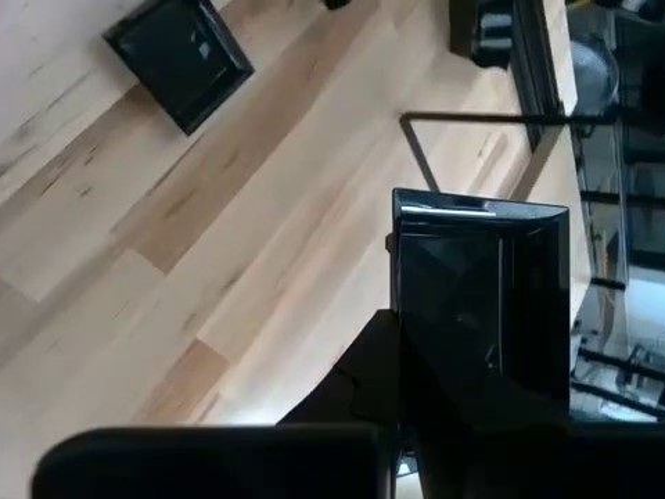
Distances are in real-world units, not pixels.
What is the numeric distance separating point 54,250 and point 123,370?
83mm

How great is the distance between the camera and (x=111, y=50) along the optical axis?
236mm

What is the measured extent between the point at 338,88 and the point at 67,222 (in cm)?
21.3

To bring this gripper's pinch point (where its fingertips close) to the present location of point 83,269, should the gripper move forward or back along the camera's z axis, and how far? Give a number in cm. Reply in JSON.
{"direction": "forward", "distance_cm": 13.9}

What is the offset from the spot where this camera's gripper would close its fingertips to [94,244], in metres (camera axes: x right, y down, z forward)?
(-0.145, -0.021, 0.141)

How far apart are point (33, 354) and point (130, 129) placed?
0.418 ft

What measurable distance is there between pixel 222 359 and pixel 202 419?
4.4 centimetres

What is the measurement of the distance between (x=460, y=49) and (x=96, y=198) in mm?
366

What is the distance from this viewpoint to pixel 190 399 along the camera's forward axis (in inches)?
12.26

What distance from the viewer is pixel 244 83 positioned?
0.965 feet

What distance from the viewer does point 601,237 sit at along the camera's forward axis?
13.109 ft

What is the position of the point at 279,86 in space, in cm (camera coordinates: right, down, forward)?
(-3.6, -11.3, 31.3)

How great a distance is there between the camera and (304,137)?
0.337m

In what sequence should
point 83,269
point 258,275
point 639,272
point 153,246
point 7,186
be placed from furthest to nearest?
1. point 639,272
2. point 258,275
3. point 153,246
4. point 83,269
5. point 7,186

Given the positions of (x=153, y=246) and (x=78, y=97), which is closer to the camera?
(x=78, y=97)

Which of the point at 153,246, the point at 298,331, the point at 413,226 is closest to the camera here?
the point at 413,226

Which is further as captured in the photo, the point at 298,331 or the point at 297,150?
the point at 298,331

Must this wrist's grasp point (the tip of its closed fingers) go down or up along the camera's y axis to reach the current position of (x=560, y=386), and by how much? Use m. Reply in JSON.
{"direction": "down", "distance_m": 0.019}

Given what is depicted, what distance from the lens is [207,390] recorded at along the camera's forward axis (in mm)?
319

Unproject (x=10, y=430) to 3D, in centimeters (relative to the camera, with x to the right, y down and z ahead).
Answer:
(-16.5, 9.3, 23.9)

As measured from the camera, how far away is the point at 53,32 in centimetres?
21.8

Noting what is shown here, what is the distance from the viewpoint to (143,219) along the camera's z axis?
10.43 inches

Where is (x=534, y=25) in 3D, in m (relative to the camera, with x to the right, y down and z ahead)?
(0.247, -0.274, 0.533)

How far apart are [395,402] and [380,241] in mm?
365

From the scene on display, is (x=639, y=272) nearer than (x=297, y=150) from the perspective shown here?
No

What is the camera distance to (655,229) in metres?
4.115

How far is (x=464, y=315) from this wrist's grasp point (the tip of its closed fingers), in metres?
0.022
